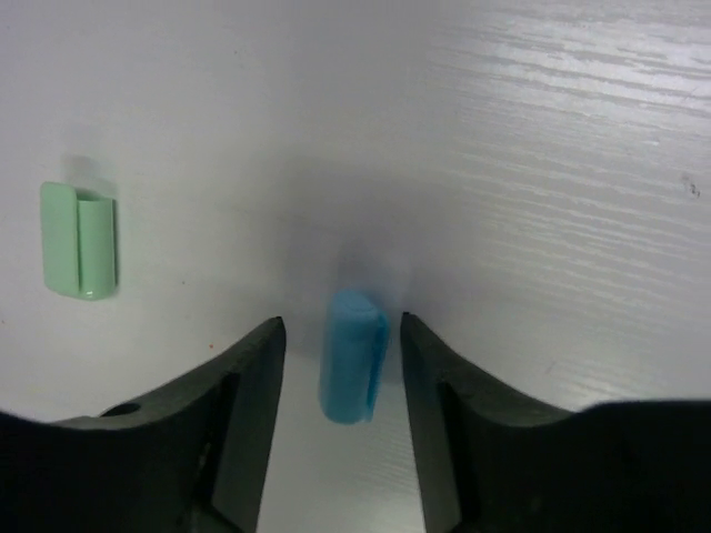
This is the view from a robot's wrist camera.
> Compute the depth difference, the point at column 100, row 278 minus the point at column 672, row 218.
(a) 1 cm (b) 2 cm (c) 8 cm (d) 4 cm
(d)
> From where this photo was taken, how far away is the point at column 553, row 319?
(a) 9 cm (b) 14 cm
(b)
> depth of the point at column 642, row 213
(a) 7 cm (b) 13 cm
(b)
